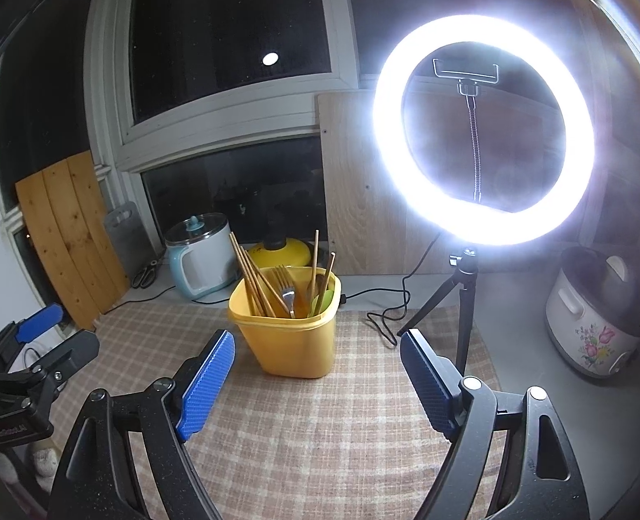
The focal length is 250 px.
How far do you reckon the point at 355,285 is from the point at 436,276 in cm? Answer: About 19.8 cm
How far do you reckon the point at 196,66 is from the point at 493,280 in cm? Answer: About 90.9 cm
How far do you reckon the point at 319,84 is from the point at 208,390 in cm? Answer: About 55.6 cm
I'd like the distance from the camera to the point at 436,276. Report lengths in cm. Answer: About 55.5 cm
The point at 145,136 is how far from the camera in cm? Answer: About 51.8 cm
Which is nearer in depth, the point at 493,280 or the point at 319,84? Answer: The point at 319,84
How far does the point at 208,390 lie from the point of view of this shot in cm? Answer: About 8.2 cm
